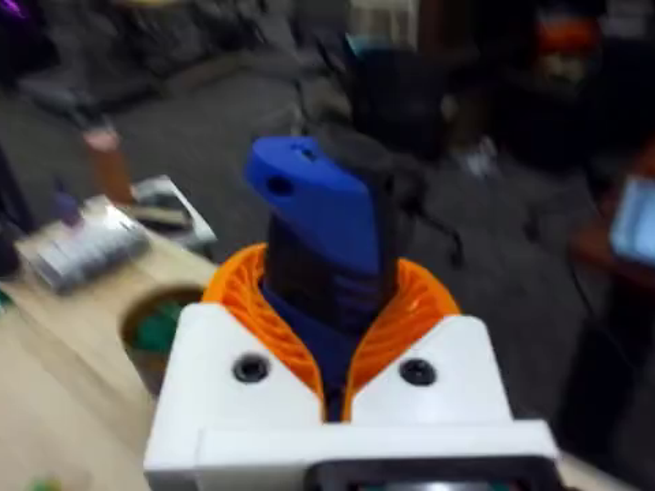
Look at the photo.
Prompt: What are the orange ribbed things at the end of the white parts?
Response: Gripper fingers

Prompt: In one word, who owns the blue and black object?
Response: Unknown

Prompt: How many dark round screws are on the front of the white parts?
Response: Two

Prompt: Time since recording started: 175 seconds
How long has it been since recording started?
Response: It has been 175 seconds since recording started.

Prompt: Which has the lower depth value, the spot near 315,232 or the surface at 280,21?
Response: The spot near 315,232

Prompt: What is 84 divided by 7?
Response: 84 divided by 7 is 12.

